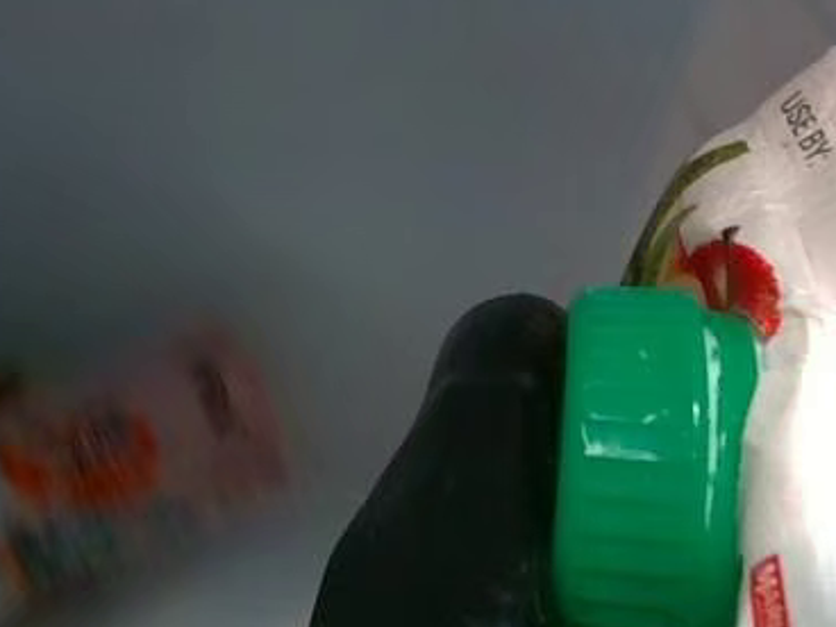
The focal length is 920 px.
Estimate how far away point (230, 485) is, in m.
0.209
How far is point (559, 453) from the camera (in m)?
0.065
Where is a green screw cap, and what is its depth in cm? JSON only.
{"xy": [653, 471], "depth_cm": 6.3}
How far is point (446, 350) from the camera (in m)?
0.075
